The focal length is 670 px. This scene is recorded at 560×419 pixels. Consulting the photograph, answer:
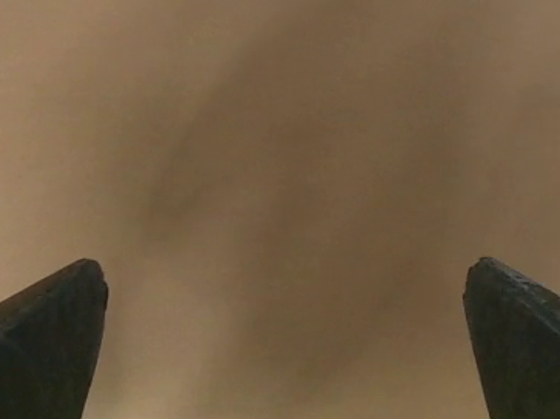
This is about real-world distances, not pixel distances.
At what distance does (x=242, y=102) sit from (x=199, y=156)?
0.018 m

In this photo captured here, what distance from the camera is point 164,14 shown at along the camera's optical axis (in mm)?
171

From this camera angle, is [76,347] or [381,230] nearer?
[76,347]

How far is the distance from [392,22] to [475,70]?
0.082ft

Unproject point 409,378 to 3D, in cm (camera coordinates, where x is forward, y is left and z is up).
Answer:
(17.1, -3.3, -4.3)

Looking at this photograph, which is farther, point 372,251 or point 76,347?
point 372,251

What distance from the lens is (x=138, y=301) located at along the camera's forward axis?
0.552 ft

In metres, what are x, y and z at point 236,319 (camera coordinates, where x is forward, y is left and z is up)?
(0.169, 0.011, -0.028)

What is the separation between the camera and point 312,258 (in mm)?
171

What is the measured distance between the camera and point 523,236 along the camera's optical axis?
0.567 feet

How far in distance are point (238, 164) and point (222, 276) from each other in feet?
0.095

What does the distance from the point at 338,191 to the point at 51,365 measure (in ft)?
0.277

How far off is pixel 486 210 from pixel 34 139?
0.384 feet

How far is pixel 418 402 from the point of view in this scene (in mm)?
170

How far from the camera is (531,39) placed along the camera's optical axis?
172 mm

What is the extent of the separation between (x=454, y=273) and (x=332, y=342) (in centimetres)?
3.6

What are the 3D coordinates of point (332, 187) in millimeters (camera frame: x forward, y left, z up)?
(172, -14, 6)

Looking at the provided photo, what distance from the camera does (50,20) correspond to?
0.170 m

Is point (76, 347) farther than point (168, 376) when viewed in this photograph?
No

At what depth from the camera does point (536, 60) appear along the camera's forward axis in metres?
0.172

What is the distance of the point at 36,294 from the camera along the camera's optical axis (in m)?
0.119
